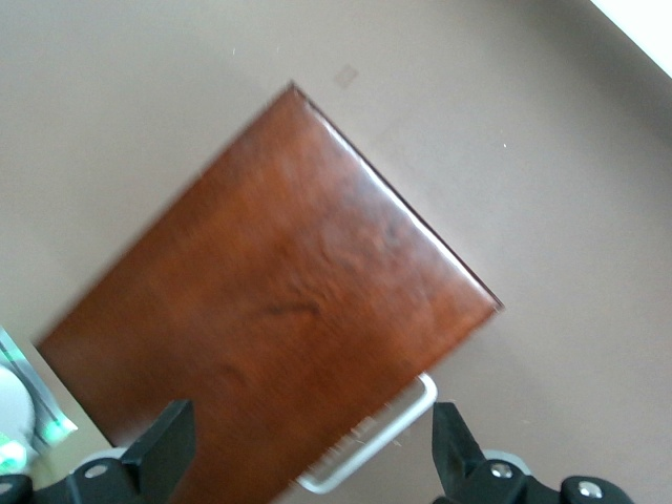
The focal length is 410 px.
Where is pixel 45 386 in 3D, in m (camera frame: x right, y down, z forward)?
(-0.448, 0.199, 0.615)

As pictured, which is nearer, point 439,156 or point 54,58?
point 439,156

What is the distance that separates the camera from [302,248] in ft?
1.129

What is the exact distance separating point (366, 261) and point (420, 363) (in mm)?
93

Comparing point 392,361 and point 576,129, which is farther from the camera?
point 576,129

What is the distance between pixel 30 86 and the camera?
0.623 metres

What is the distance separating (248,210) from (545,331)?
398 mm

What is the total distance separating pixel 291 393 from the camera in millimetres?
347

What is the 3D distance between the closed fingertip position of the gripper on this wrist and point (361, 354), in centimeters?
17.7

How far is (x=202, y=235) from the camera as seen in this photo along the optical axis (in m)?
0.358

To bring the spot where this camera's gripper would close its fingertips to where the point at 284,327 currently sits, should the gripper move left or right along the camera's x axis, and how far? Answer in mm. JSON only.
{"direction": "left", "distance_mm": 37}

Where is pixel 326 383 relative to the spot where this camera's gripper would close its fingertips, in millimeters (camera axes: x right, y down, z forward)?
(-1, 45, 178)

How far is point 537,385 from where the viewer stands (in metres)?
0.512

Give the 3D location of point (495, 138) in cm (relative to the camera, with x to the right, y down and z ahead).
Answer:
(20.0, -15.2, 52.0)

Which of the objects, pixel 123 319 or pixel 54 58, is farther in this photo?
pixel 54 58

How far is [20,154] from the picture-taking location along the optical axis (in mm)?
626

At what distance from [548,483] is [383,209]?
0.432 meters

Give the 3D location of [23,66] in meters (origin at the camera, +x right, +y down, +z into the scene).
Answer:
(-0.488, -0.294, 0.625)

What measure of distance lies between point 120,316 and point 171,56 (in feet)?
1.351

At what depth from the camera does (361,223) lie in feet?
1.105

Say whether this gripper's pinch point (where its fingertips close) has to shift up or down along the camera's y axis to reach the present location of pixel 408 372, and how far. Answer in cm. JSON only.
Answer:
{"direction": "down", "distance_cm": 3.2}

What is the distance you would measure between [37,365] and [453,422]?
709 mm

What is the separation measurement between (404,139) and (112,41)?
46.1cm

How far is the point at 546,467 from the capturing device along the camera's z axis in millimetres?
510

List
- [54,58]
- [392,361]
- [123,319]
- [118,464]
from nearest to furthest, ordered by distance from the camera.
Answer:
[118,464] < [392,361] < [123,319] < [54,58]

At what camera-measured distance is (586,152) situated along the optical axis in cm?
50.3

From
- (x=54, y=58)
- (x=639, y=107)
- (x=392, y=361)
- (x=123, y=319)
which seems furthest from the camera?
(x=54, y=58)
